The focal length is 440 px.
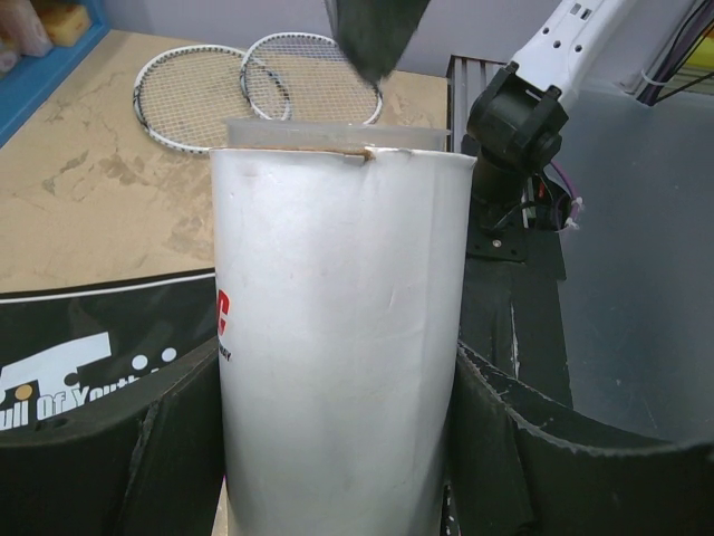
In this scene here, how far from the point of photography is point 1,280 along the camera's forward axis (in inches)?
16.31

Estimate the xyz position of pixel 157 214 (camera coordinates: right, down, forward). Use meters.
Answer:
(-0.226, -0.062, 0.475)

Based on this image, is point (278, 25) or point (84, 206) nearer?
point (84, 206)

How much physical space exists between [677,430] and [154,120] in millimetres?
668

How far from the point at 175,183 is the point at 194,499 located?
467mm

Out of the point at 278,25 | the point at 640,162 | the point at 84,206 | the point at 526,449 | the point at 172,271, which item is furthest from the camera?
the point at 278,25

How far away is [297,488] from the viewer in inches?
3.58

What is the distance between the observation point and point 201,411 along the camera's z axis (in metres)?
0.10

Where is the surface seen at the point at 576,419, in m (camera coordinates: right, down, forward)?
(0.039, 0.027, 0.079)

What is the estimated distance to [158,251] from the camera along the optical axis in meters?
0.45

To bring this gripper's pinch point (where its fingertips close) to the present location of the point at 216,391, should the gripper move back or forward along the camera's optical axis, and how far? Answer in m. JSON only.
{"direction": "back", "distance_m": 0.036}

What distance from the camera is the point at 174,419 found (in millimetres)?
88

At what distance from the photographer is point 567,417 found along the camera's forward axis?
0.08 meters

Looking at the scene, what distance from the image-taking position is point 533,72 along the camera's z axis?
39.4 cm

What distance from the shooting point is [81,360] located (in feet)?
1.19

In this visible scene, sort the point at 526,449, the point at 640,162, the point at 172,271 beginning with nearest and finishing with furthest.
the point at 526,449 < the point at 172,271 < the point at 640,162

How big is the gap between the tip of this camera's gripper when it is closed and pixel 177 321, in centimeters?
28.4

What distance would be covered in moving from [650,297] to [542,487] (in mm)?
487

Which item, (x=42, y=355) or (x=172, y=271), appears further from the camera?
(x=172, y=271)

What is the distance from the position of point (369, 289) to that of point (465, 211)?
30mm

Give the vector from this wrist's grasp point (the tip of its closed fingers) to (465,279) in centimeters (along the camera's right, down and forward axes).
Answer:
(11.5, -1.6, 30.8)

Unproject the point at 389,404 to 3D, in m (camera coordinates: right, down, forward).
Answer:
(0.005, 0.027, 0.088)

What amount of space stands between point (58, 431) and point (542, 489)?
0.239 ft

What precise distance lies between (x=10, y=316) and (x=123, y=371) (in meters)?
0.12

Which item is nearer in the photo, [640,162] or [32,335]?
[32,335]

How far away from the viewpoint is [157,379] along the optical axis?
0.320 feet

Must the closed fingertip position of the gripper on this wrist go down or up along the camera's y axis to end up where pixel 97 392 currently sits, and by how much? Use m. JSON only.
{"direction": "down", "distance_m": 0.074}
